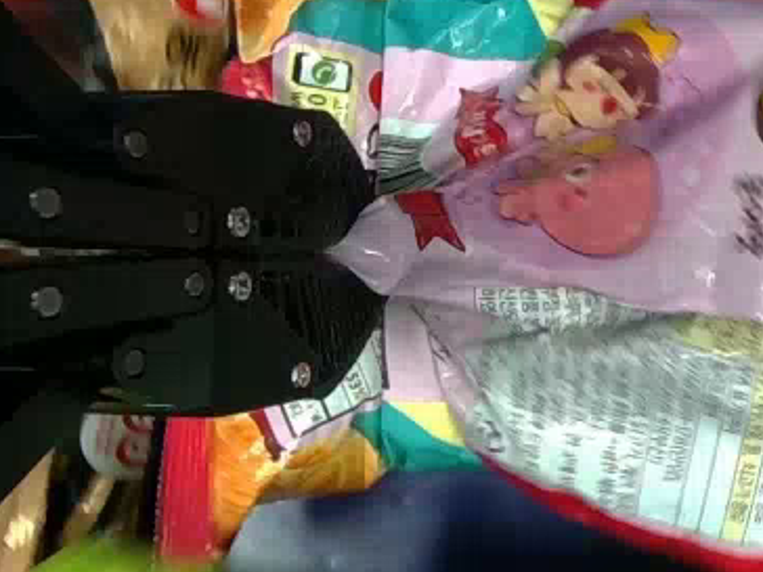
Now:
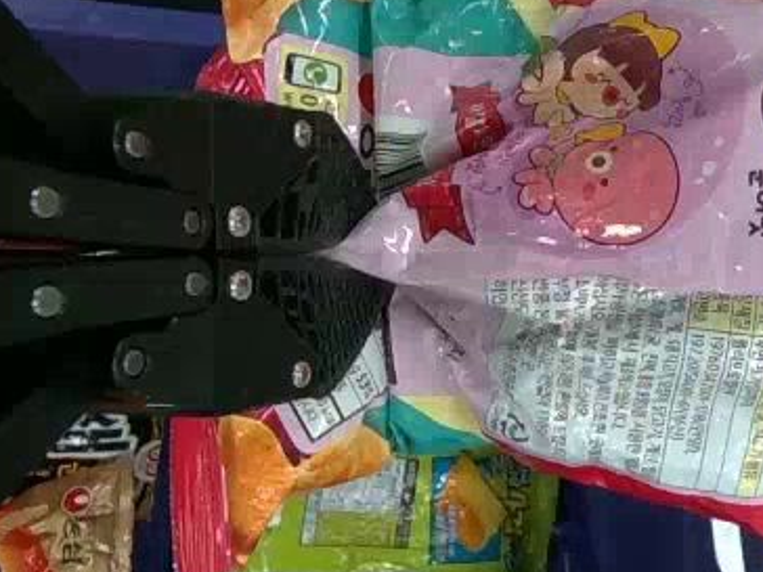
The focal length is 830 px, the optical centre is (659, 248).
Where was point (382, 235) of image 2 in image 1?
moved
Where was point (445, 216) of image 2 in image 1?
moved
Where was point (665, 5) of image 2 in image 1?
moved
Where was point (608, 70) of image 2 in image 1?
moved
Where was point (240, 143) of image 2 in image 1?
on the gripper
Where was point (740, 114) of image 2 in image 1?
moved
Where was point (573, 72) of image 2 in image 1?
moved
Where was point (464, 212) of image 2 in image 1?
moved
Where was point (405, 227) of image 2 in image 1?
moved
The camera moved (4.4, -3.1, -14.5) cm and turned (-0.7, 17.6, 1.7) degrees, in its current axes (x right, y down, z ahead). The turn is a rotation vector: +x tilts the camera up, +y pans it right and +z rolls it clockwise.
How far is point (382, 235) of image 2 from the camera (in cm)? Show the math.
Match in image 1: it moved, so can't triangulate
Depth by eye ~ 16.4 cm
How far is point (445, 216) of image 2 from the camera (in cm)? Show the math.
Match in image 1: it moved, so can't triangulate
Depth by eye ~ 16.8 cm
